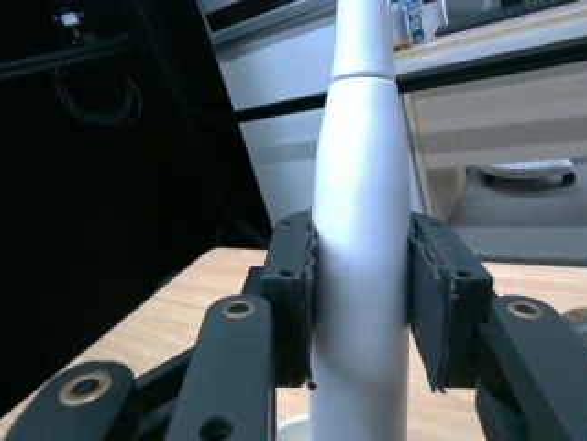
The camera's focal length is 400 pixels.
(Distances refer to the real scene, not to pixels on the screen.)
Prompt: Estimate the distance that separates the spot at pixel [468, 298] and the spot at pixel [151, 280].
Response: Roughly 5.0 ft.

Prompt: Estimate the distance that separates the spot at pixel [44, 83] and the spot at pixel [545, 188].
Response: Roughly 6.1 ft.

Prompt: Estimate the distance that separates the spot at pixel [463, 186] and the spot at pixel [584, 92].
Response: Roughly 2.7 ft.

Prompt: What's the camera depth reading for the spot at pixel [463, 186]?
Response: Roughly 6.1 ft.

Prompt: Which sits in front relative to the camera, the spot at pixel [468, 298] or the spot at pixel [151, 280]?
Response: The spot at pixel [468, 298].

